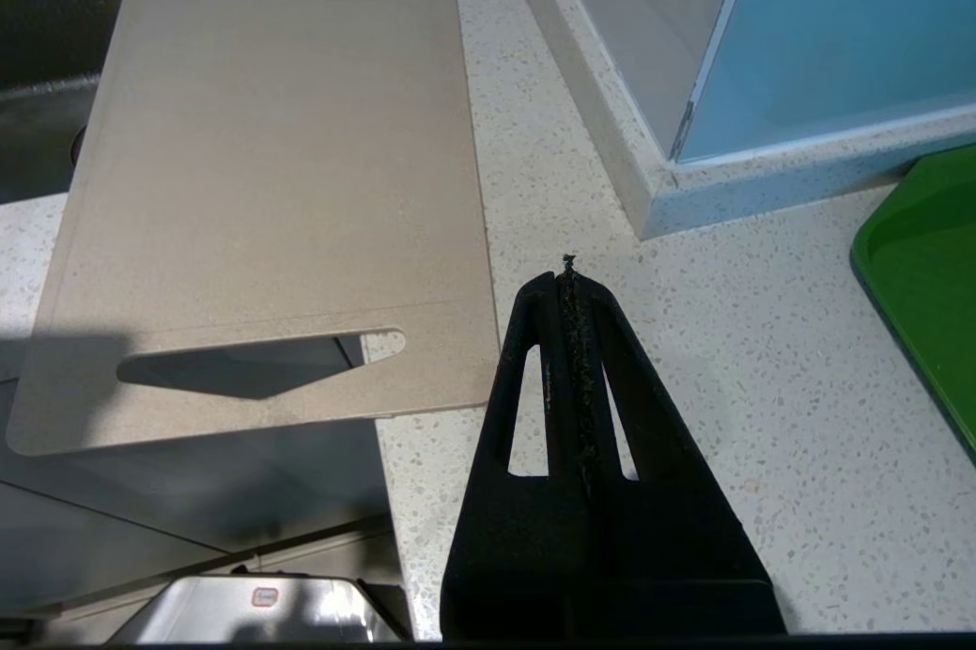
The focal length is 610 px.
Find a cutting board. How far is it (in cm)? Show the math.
Pixel: (271, 224)
Opposite edges: (63, 219), (477, 172)
Span in pixels = √((477 − 63)² + (219 − 172)²) = 417 px
Real span ≈ 25.9 cm
Distance from the camera = focal length × real span ÷ span in pixels = 610 × 25.9 ÷ 417 = 37.9 cm
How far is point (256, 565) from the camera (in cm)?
110.5
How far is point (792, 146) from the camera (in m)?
0.343
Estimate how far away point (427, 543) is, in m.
0.284
